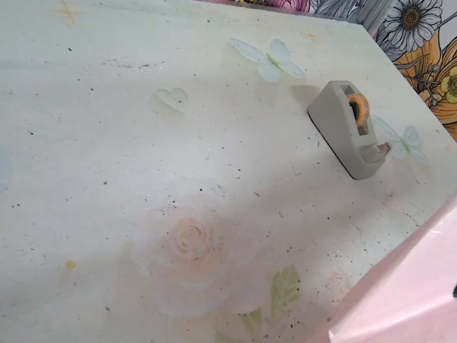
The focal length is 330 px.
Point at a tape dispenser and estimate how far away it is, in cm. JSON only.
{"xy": [348, 135], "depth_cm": 40.9}
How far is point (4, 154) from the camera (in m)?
0.24
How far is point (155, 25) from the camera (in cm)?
39.7
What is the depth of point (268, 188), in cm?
34.6
